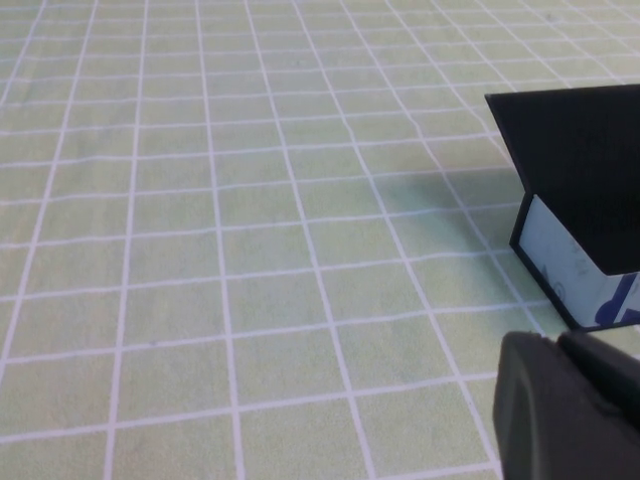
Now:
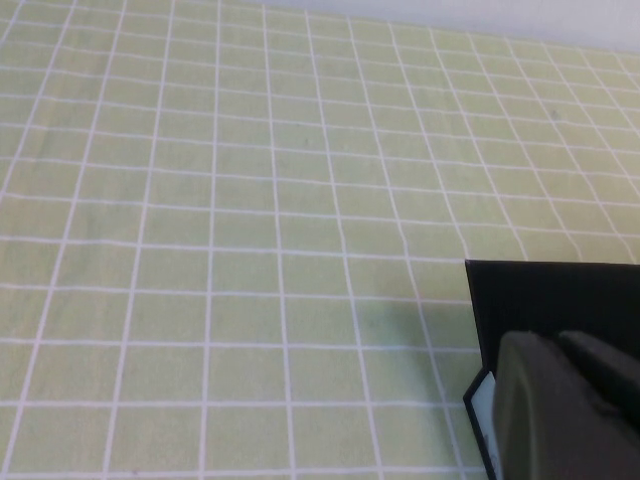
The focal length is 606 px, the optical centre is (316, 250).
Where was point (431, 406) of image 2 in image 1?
[475, 254]
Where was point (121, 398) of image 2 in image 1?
[130, 282]
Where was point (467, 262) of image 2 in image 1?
[487, 96]
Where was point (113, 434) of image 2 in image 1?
[124, 312]
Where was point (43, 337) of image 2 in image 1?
[39, 240]
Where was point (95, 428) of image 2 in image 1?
[103, 309]
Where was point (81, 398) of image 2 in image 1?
[85, 286]
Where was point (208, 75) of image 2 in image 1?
[190, 26]
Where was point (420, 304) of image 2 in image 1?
[444, 173]
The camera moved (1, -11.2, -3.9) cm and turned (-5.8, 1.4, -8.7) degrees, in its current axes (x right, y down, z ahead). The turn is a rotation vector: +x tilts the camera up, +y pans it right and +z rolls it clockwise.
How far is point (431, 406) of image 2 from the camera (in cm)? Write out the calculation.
In image 1: (475, 254)
Lens distortion: small
Corrected for the turn = (475, 254) rotated by (5.8, -1.4, 8.7) degrees = (462, 216)
Disparity in y = 216 − 406 = -190 px
Pixels from centre = 216 − 250 = -34 px
Depth = (focal length × move down − pixels from centre × move ahead) / disparity = (606 × (-11.2) − (-34) × (-3.9)) / (-190) = (-6787.2 − 132.6) / (-190) = -6919.8 / (-190) = 36.4 cm
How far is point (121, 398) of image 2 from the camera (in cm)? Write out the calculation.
In image 1: (130, 282)
Lens distortion: small
Corrected for the turn = (130, 282) rotated by (5.8, -1.4, 8.7) degrees = (115, 191)
Disparity in y = 191 − 398 = -207 px
Pixels from centre = 191 − 250 = -59 px
Depth = (focal length × move down − pixels from centre × move ahead) / disparity = (606 × (-11.2) − (-59) × (-3.9)) / (-207) = (-6787.2 − 230.1) / (-207) = -7017.3 / (-207) = 33.9 cm
